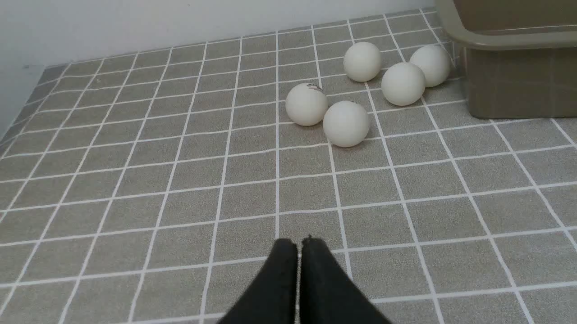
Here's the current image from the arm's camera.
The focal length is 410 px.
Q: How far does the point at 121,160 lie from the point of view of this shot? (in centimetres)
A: 36.8 centimetres
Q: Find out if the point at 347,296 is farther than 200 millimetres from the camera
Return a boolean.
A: false
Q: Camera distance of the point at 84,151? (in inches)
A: 15.1 inches
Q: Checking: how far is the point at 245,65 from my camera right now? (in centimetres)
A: 47.5 centimetres
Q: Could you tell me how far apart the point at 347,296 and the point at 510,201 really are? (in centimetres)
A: 24.9 centimetres
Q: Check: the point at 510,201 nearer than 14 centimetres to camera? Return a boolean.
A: false
